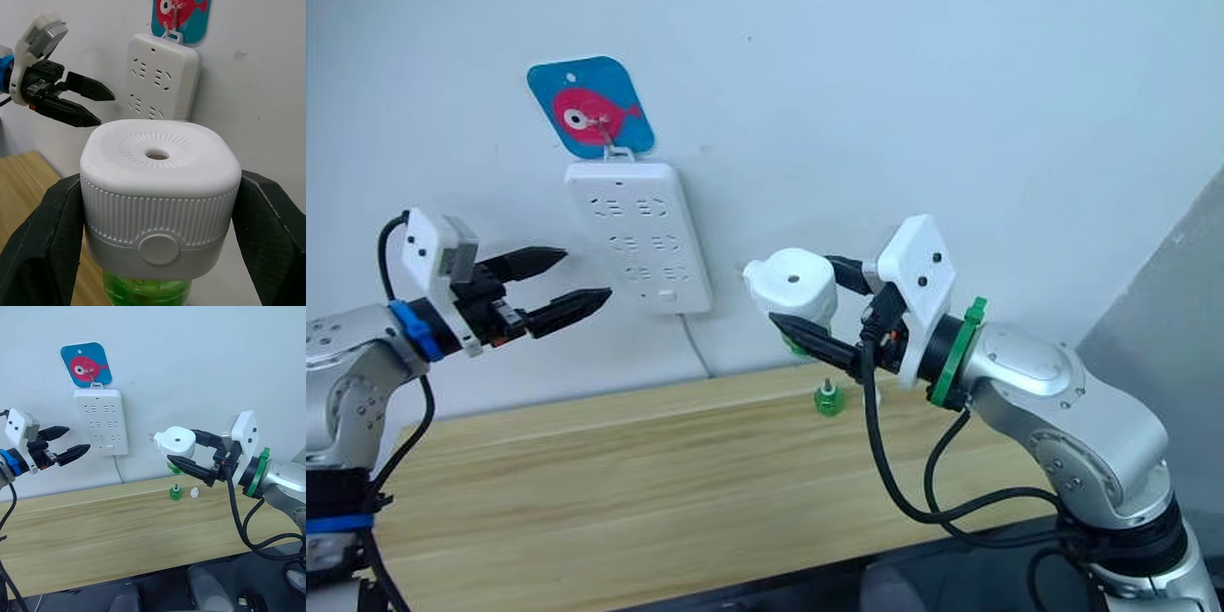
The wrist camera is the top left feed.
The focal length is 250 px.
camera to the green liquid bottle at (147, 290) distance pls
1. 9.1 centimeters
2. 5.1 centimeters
1
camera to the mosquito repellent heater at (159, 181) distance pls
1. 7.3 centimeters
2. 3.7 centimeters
1
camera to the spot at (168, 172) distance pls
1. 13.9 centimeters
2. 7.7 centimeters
2
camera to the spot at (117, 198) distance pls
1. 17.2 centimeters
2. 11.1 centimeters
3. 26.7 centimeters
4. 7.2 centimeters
4
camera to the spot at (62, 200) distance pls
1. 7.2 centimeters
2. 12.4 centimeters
1
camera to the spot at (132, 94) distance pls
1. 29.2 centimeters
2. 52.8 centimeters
1
